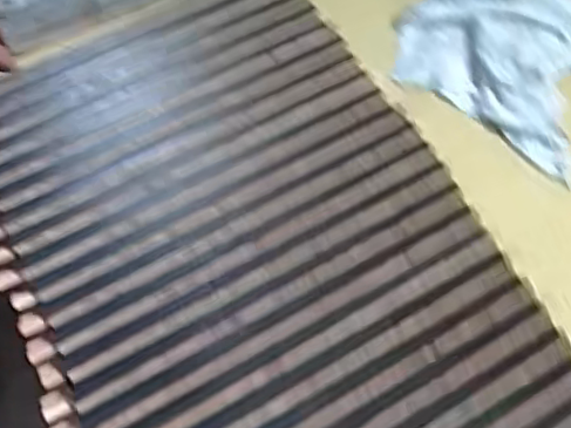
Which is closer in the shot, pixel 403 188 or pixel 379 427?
pixel 379 427

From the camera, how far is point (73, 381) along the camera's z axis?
422 millimetres

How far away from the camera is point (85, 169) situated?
19.01 inches

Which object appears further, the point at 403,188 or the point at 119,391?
the point at 403,188

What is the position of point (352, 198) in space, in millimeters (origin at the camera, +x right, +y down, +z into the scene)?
(42, -12, 503)

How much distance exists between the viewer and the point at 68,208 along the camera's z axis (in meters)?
0.467

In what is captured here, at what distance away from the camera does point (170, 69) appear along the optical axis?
1.714 ft

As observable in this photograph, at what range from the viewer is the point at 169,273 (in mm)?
458

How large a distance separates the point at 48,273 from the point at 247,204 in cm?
14.1

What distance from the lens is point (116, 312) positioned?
0.442m

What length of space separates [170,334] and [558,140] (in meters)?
0.337

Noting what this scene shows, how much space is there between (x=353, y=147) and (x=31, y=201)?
0.753ft

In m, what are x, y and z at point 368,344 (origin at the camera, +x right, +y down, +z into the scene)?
(0.046, 0.076, 0.458)

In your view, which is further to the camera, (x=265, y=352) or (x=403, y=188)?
(x=403, y=188)

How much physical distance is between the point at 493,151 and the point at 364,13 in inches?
6.30

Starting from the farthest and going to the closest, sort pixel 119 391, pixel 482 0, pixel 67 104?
pixel 482 0 > pixel 67 104 > pixel 119 391

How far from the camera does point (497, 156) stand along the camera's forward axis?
0.590 meters

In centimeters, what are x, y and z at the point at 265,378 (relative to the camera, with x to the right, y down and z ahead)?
(-1.5, 9.5, 43.8)

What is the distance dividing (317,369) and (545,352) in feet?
0.454

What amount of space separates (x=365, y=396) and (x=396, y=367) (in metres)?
0.027

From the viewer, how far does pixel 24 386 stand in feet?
4.040

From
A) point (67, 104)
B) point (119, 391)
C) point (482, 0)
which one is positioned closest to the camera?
point (119, 391)

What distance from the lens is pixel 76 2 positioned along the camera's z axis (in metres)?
0.551
